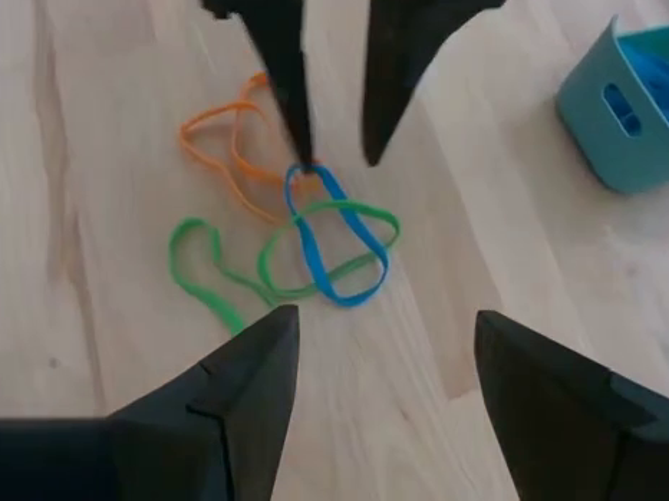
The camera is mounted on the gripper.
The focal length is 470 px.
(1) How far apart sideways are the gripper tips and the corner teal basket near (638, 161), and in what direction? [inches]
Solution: 6.1 inches to the right.
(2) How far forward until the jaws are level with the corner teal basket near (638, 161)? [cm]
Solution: About 16.9 centimetres.
